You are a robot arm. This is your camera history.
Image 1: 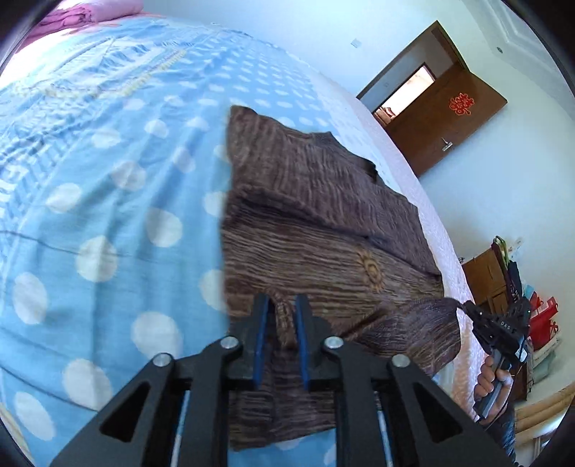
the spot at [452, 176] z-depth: 173.0 cm
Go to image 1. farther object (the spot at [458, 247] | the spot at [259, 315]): the spot at [458, 247]
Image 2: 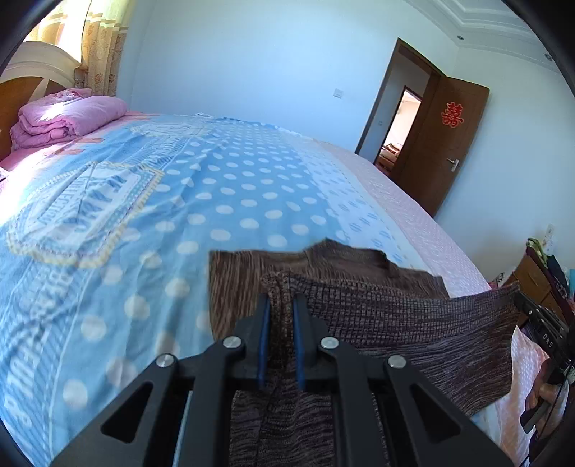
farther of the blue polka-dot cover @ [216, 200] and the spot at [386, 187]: the spot at [386, 187]
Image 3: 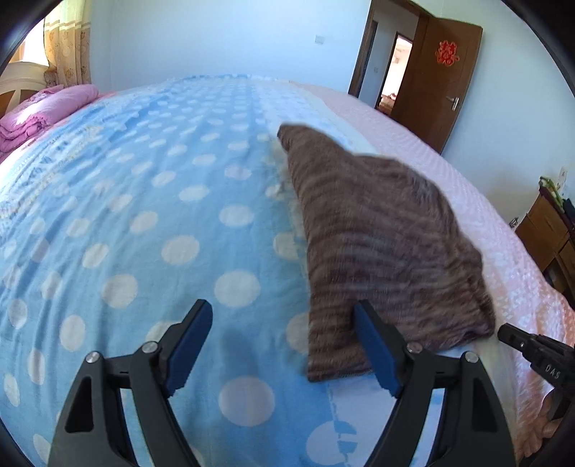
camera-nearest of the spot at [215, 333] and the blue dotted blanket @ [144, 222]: the spot at [215, 333]
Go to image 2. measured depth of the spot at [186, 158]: 48.7 cm
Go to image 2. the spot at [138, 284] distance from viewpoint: 20.6 cm
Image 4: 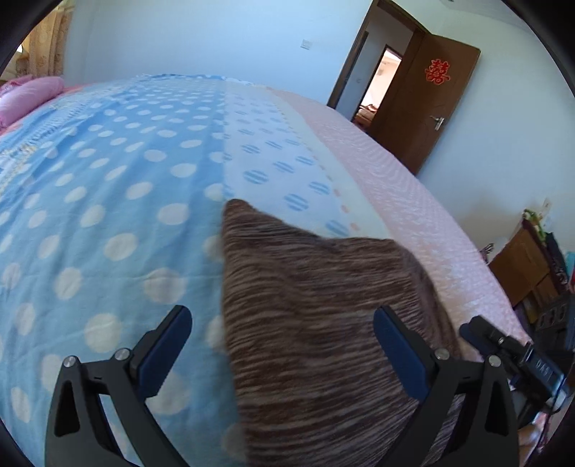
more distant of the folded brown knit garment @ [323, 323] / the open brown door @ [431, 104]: the open brown door
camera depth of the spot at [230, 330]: 11.5 cm
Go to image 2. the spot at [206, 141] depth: 63.3 cm
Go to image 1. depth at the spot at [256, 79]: 37.6 cm
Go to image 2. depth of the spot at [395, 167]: 258.1 cm
